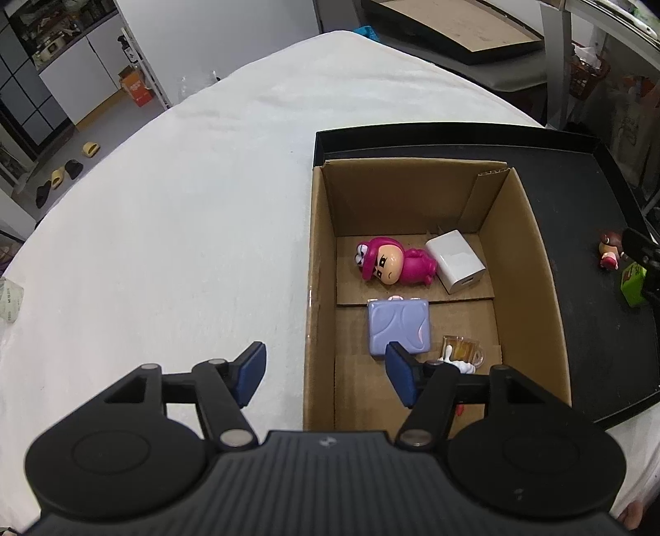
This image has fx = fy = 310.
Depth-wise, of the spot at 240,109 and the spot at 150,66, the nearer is the spot at 240,109.
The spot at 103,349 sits 28.8 cm from the camera.
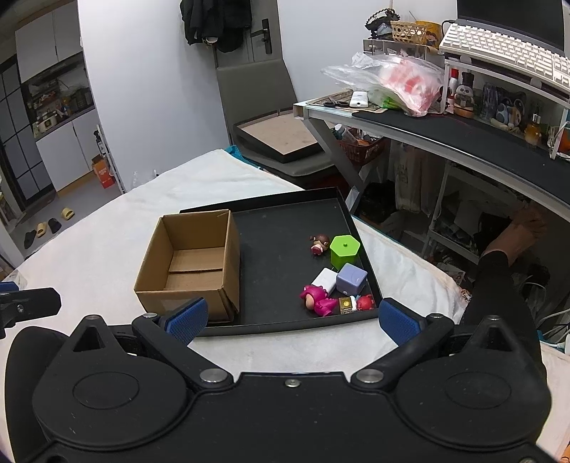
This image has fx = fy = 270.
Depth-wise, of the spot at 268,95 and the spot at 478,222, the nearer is the spot at 478,222.
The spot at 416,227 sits 105.3 cm from the camera.
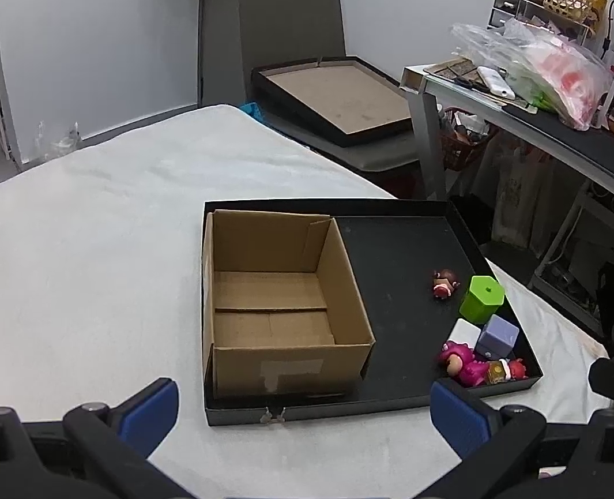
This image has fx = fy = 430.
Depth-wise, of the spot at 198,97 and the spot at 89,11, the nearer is the spot at 89,11.
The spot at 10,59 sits 119.5 cm from the camera.
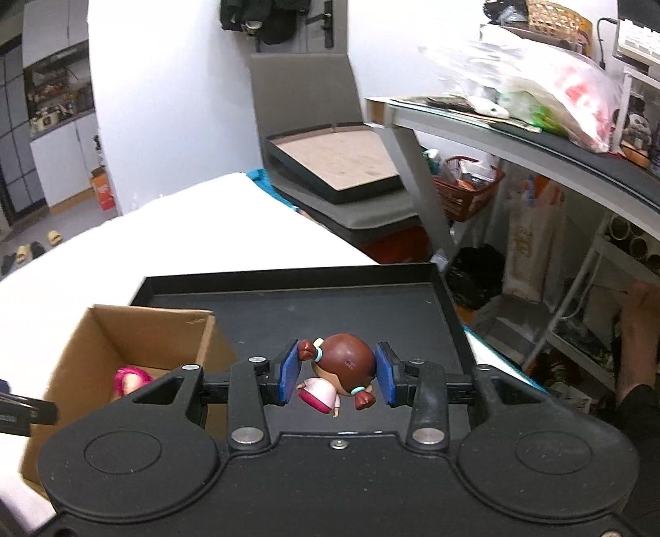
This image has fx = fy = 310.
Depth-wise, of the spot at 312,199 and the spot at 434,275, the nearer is the spot at 434,275.
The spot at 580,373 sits 54.6 cm from the camera.
